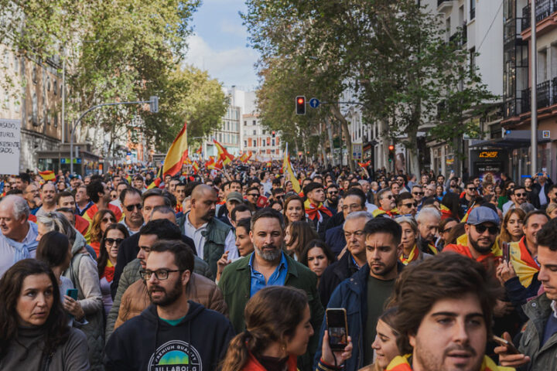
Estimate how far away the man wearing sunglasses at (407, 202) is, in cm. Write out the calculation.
Edges: (406, 191), (406, 216)
Actual size ≈ 33.4 cm
Apparent size = 216 - 191 = 25 px
Focal length ≈ 780 px
Depth = focal length * actual size / apparent size = 780 * 33.4 / 25 = 1042.1 cm
